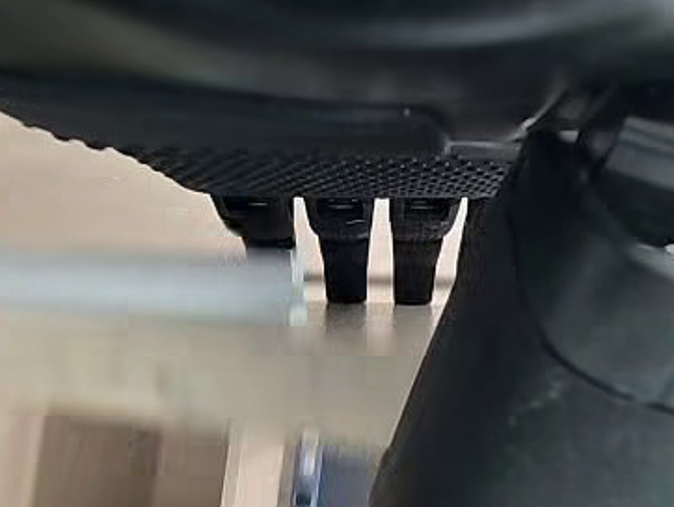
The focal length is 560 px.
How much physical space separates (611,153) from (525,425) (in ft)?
0.096

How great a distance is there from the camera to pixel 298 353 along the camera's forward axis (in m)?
0.122

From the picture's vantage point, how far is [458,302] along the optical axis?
6.8 centimetres

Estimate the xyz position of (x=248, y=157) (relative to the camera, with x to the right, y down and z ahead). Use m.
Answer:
(-0.011, -0.012, 0.075)

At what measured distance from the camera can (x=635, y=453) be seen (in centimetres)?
5.5

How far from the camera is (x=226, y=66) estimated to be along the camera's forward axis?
5.2 cm

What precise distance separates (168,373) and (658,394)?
0.347 feet

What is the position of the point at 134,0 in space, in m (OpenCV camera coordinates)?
(-0.016, -0.020, 0.049)

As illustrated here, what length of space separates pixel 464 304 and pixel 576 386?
0.052ft

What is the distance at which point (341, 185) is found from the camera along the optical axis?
84 mm

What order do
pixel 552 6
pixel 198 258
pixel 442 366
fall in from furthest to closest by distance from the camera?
1. pixel 198 258
2. pixel 442 366
3. pixel 552 6

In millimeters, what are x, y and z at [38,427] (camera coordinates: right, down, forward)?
(-400, 237, 795)

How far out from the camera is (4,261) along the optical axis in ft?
0.569

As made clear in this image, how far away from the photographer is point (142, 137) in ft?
0.208

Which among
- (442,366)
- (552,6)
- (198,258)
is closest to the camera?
(552,6)

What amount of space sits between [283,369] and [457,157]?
6.7 centimetres

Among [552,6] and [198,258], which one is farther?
[198,258]

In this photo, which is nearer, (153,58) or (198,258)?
(153,58)

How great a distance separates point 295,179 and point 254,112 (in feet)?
0.084

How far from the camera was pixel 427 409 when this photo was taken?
0.069 m

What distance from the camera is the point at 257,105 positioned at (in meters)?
0.056
